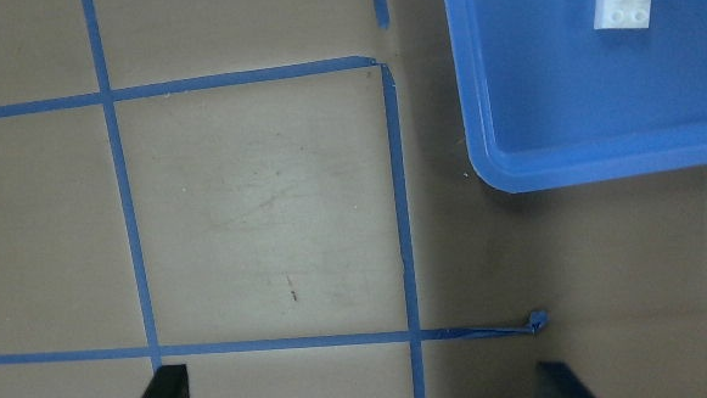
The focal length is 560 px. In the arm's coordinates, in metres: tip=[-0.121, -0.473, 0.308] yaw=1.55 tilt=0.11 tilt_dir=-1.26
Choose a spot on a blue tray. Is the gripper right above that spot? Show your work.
Blue tray: pixel (570, 104)
Where the gripper would land: (378, 178)
Offset right in the picture ≈ 0.150 m
Offset up in the picture ≈ 0.060 m
Picture right, in the arm's axes = (cos(yaw), sin(yaw)) = (cos(1.55), sin(1.55)) = (0.021, 1.000)
Picture up, in the arm's axes = (-sin(yaw), cos(yaw)) = (-1.000, 0.021)
Move = offset right * picture right + offset up * picture up = 0.150 * (0.021, 1.000) + 0.060 * (-1.000, 0.021) = (-0.057, 0.151) m
New position = tip + move = (-0.121, -0.473) + (-0.057, 0.151) = (-0.178, -0.322) m
Length of the move = sqrt((-0.057)^2 + 0.151^2) = 0.161 m
Lined up (within 0.02 m)? 0.161 >= 0.02, so no
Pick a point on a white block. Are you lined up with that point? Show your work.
White block: pixel (622, 0)
Where the gripper would land: (378, 178)
Offset right in the picture ≈ 0.175 m
Offset up in the picture ≈ 0.135 m
Picture right, in the arm's axes = (cos(yaw), sin(yaw)) = (cos(1.55), sin(1.55)) = (0.021, 1.000)
Picture up, in the arm's axes = (-sin(yaw), cos(yaw)) = (-1.000, 0.021)
Move = offset right * picture right + offset up * picture up = 0.175 * (0.021, 1.000) + 0.135 * (-1.000, 0.021) = (-0.131, 0.178) m
New position = tip + move = (-0.121, -0.473) + (-0.131, 0.178) = (-0.252, -0.295) m
Length of the move = sqrt((-0.131)^2 + 0.178^2) = 0.221 m
Lined up (within 0.02 m)? 0.221 >= 0.02, so no
